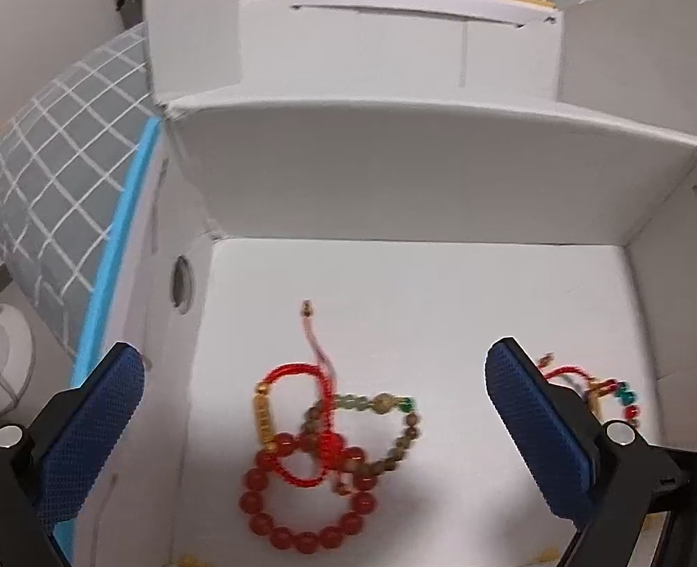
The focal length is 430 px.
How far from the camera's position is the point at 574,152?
211 mm

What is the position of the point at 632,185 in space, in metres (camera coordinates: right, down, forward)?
(0.191, -0.058, 0.233)

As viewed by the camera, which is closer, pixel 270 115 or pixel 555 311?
pixel 270 115

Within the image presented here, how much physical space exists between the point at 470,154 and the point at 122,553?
260mm

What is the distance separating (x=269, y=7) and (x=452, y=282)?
0.309m

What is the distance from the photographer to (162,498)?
0.191m

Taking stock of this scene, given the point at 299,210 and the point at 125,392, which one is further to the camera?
the point at 299,210

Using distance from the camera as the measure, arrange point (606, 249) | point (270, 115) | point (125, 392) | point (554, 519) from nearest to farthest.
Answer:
point (125, 392) → point (270, 115) → point (554, 519) → point (606, 249)

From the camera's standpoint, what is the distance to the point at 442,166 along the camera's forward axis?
225 mm

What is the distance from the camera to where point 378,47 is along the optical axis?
1.213ft

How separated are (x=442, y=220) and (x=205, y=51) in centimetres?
19.7

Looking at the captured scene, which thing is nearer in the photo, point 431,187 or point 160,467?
point 160,467

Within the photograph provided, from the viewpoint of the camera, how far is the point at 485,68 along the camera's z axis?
14.96 inches

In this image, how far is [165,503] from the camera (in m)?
0.195

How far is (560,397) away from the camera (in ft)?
0.275

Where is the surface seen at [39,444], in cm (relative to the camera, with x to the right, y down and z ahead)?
(-5.8, 3.4, 6.3)

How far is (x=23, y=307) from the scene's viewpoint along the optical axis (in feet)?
2.706

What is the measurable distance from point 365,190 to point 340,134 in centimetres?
4.6

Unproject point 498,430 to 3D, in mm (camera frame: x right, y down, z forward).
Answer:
(92, 91, 238)

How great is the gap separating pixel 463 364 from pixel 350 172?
0.443 ft

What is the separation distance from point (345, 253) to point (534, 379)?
0.674 ft

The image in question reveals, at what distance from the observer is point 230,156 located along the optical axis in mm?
215

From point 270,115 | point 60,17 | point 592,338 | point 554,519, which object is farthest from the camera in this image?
point 60,17
